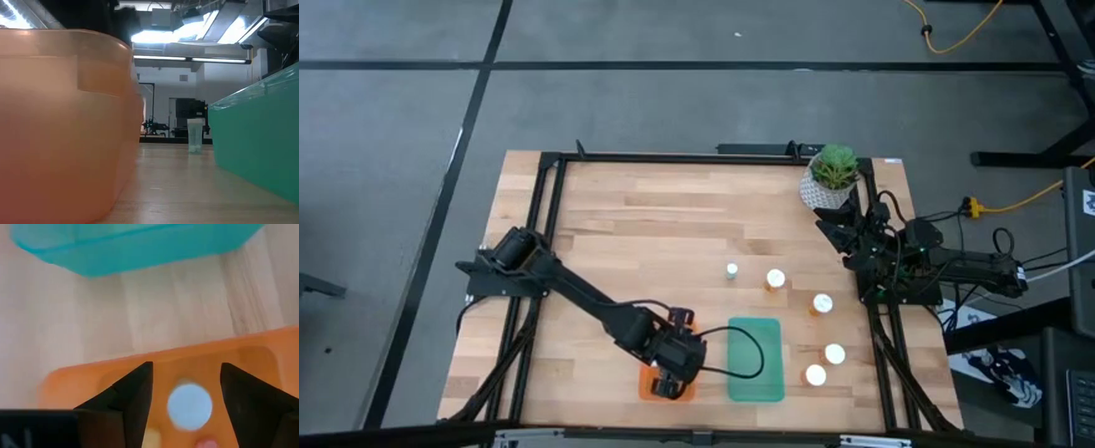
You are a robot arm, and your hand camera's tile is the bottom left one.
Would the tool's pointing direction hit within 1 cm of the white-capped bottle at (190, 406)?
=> No.
